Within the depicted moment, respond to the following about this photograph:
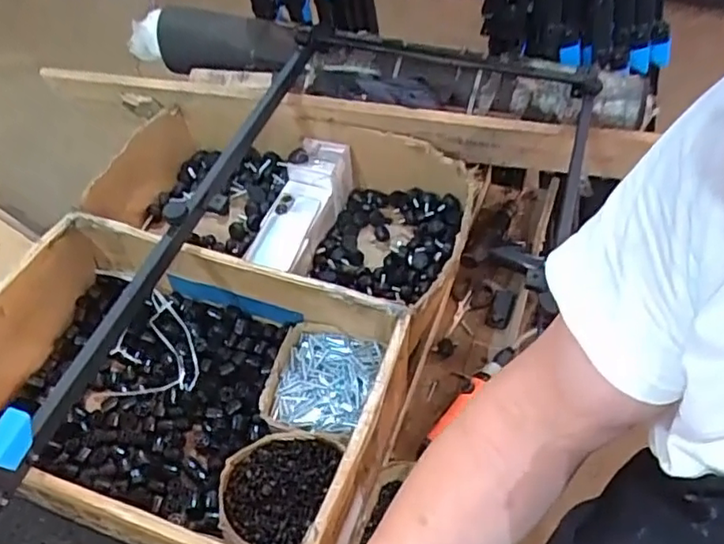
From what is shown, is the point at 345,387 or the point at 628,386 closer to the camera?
the point at 628,386

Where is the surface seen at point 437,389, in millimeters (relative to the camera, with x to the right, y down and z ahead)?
(114, 177, 936)

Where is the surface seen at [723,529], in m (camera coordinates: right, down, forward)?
(0.165, 0.117, 0.283)

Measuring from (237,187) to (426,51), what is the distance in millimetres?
431

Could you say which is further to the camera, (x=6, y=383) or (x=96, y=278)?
(x=96, y=278)

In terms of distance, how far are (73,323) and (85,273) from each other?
0.256 feet

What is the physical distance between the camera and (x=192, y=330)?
2.983 feet

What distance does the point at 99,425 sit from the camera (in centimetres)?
84.9

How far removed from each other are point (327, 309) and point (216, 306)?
213 mm

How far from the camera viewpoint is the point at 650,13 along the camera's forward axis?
101.7cm

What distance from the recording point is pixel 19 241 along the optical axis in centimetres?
194.4

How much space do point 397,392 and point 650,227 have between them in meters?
0.526

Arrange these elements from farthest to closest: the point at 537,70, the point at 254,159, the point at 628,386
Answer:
the point at 254,159 > the point at 537,70 > the point at 628,386

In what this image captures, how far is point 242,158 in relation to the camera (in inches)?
46.05

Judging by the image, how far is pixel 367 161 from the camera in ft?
3.711

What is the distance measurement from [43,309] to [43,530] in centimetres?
29.7

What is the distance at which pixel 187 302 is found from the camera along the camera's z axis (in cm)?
95.2

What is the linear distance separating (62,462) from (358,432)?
1.377 feet

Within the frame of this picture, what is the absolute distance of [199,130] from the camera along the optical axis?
1.219 meters

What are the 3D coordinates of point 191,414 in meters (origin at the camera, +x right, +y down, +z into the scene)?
(-0.237, 0.198, 0.861)

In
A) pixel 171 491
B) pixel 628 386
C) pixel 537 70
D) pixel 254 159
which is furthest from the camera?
pixel 254 159

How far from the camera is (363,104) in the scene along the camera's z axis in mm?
1049

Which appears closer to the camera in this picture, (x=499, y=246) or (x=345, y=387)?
(x=345, y=387)
